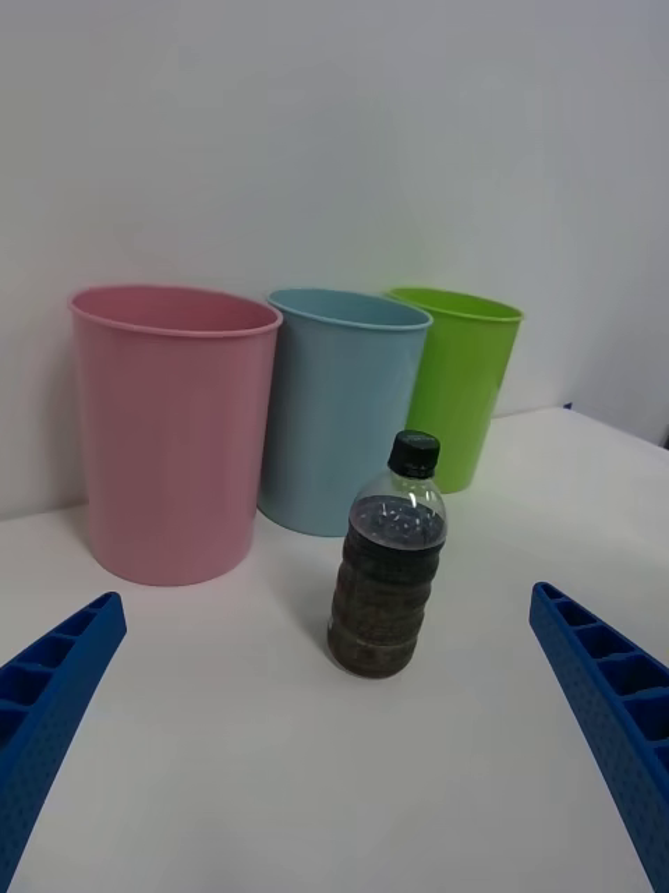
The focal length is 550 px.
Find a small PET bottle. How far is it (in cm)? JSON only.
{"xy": [386, 556], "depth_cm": 35.6}
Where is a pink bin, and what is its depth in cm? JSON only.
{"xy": [176, 424], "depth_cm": 39.3}
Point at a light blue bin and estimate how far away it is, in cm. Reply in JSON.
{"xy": [344, 405], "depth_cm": 49.2}
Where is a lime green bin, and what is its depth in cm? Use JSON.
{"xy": [462, 376], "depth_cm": 60.2}
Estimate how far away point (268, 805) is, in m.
0.302
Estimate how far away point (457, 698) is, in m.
0.386
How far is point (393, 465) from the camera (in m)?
0.357
